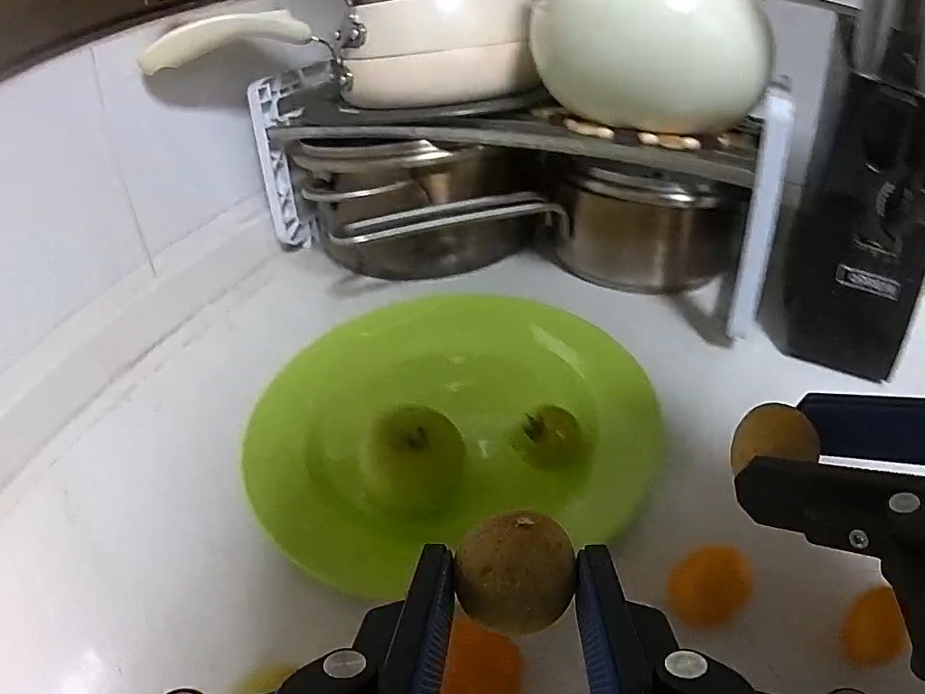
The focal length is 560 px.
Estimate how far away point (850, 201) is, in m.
0.270
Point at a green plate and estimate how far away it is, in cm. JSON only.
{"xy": [341, 385], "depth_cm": 32.2}
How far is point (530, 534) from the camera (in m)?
0.115
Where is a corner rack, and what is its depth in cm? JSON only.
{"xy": [521, 141], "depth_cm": 31.1}
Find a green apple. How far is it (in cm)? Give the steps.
Position in the image: (413, 459)
Edge pixels: (412, 404), (412, 519)
Size in pixels = 519 - 404 = 115 px
Real size: about 5.0 cm
Depth = focal length * real size / size in pixels = 560 * 5.0 / 115 = 24.3 cm
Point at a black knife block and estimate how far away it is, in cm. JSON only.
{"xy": [873, 231], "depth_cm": 27.4}
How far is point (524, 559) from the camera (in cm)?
11.1
